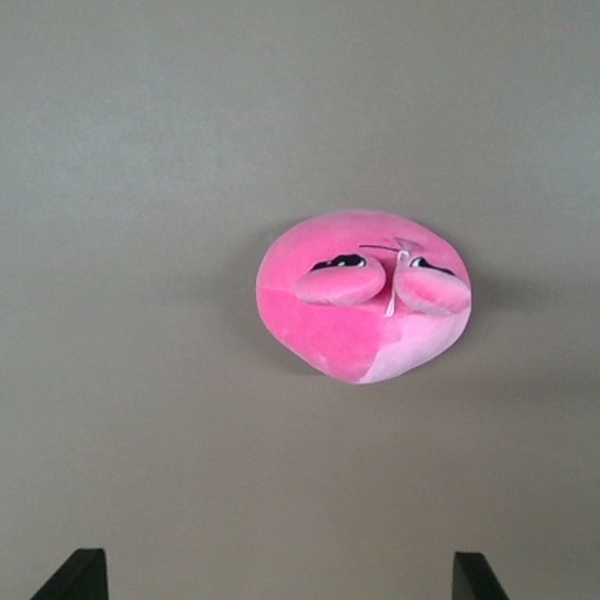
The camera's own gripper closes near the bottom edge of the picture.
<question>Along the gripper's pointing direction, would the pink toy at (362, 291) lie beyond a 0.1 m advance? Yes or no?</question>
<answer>Yes.</answer>
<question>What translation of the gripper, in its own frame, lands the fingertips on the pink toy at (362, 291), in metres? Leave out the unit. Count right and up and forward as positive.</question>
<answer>(0.039, 0.092, 0.232)</answer>
